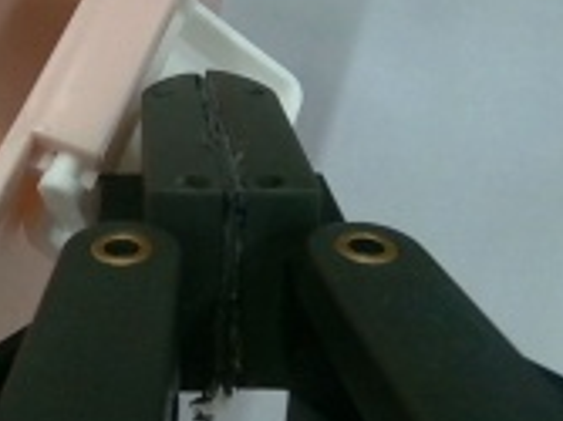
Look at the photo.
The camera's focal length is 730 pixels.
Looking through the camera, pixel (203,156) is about 88 mm away.
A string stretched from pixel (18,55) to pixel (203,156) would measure 172 mm.
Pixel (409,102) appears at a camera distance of 247 mm.
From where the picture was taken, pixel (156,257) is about 75 mm away.
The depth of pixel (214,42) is 116 mm.
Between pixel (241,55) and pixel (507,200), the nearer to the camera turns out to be pixel (241,55).
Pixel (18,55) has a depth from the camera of 234 mm.
